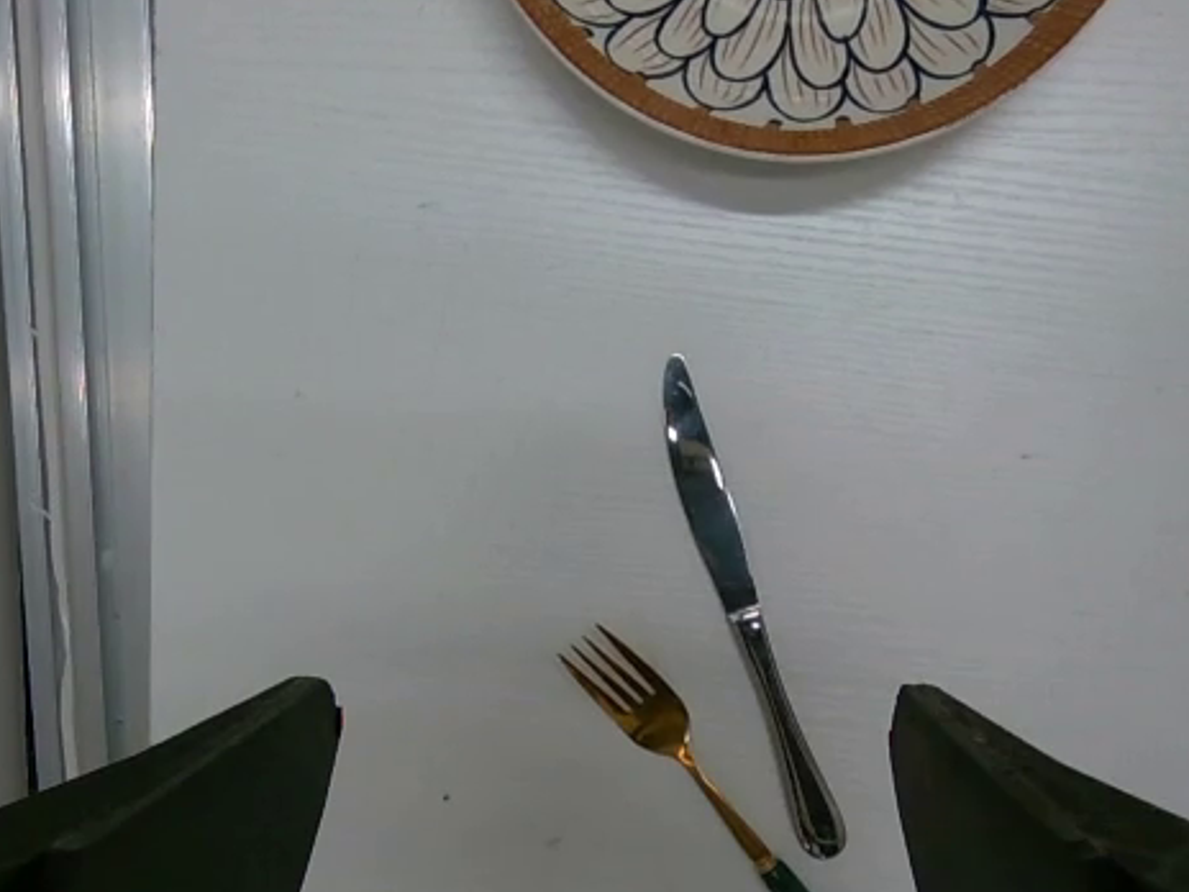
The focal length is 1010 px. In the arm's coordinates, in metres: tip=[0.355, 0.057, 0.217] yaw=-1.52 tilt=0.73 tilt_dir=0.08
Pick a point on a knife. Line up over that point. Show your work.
Knife: pixel (700, 480)
Spot straight below the gripper: (649, 545)
Offset right in the picture: about 0.018 m
Offset up in the picture: about 0.022 m
Picture right, in the arm's axes = (cos(yaw), sin(yaw)) = (cos(-1.52), sin(-1.52)) = (0.051, -0.999)
Picture up, in the arm's axes = (-sin(yaw), cos(yaw)) = (0.999, 0.051)
Move = offset right * picture right + offset up * picture up = 0.018 * (0.051, -0.999) + 0.022 * (0.999, 0.051) = (0.023, -0.017) m
Goal = tip + move = (0.355, 0.057) + (0.023, -0.017) = (0.378, 0.040) m
Distance to move = sqrt(0.023^2 + (-0.017)^2) = 0.029 m
Lined up to begin with (within 0.02 m)? 0.029 >= 0.02, so no
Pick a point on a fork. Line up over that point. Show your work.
Fork: pixel (621, 683)
Spot straight below the gripper: (649, 545)
Offset right in the picture: about -0.010 m
Offset up in the picture: about -0.051 m
Picture right, in the arm's axes = (cos(yaw), sin(yaw)) = (cos(-1.52), sin(-1.52)) = (0.051, -0.999)
Picture up, in the arm's axes = (-sin(yaw), cos(yaw)) = (0.999, 0.051)
Move = offset right * picture right + offset up * picture up = -0.010 * (0.051, -0.999) + (-0.051) * (0.999, 0.051) = (-0.051, 0.007) m
Goal = tip + move = (0.355, 0.057) + (-0.051, 0.007) = (0.304, 0.064) m
Distance to move = sqrt((-0.051)^2 + 0.007^2) = 0.051 m
Lined up to begin with (within 0.02 m)? 0.051 >= 0.02, so no
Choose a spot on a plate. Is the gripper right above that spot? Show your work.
Plate: pixel (780, 62)
Spot straight below the gripper: (649, 545)
Offset right in the picture: about 0.041 m
Offset up in the picture: about 0.151 m
Picture right, in the arm's axes = (cos(yaw), sin(yaw)) = (cos(-1.52), sin(-1.52)) = (0.051, -0.999)
Picture up, in the arm's axes = (-sin(yaw), cos(yaw)) = (0.999, 0.051)
Move = offset right * picture right + offset up * picture up = 0.041 * (0.051, -0.999) + 0.151 * (0.999, 0.051) = (0.153, -0.033) m
Goal = tip + move = (0.355, 0.057) + (0.153, -0.033) = (0.508, 0.024) m
Distance to move = sqrt(0.153^2 + (-0.033)^2) = 0.157 m
Lined up (within 0.02 m)? 0.157 >= 0.02, so no
